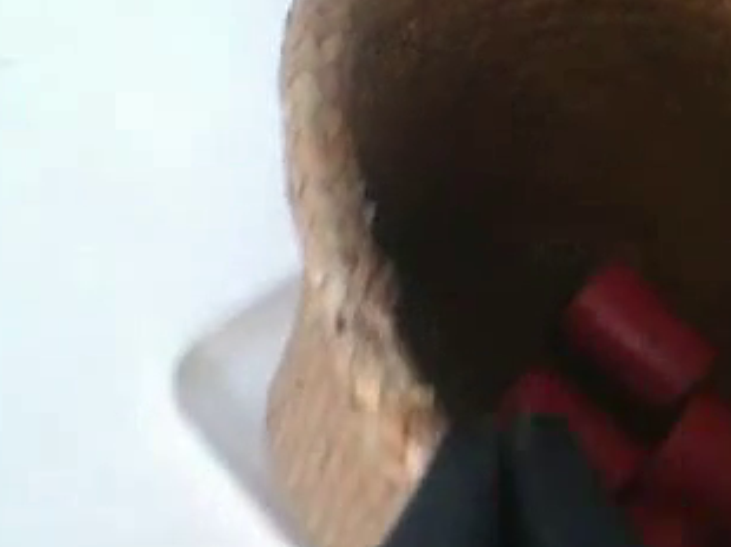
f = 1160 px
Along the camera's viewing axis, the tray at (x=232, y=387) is 17.5 in out.
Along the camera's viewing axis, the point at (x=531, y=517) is 3.7 in out.
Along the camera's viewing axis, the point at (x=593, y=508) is 3.7 in out.
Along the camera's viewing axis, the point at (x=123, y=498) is 17.0 in out.
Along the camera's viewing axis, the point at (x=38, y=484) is 17.0 in out.
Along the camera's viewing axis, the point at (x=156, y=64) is 20.6 in out.
